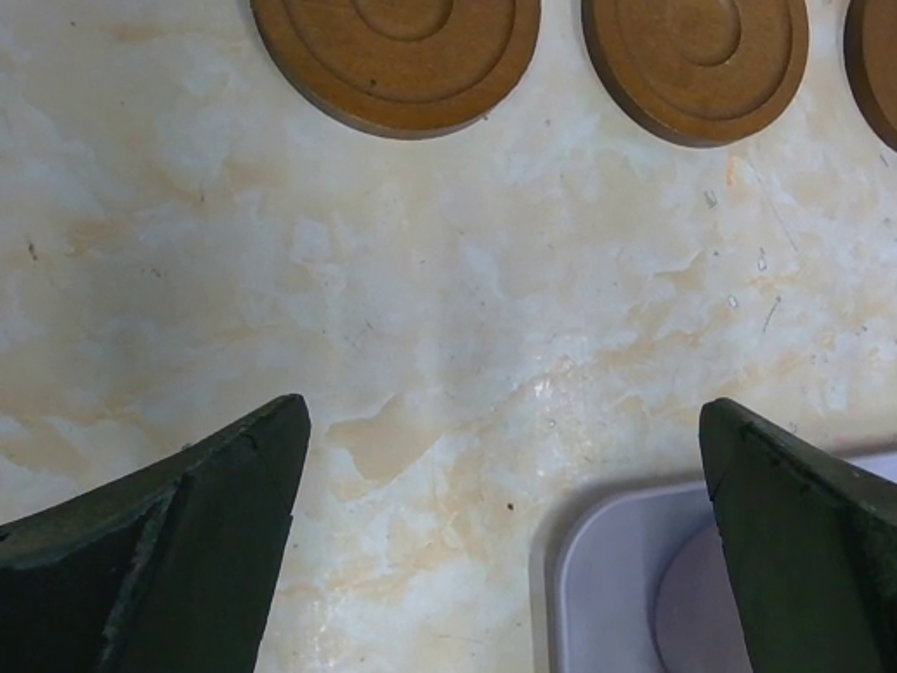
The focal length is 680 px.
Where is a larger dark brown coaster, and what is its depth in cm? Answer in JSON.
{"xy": [399, 16], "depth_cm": 25.5}
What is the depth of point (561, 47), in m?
0.282
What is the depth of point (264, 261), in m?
0.244
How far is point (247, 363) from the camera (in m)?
0.242
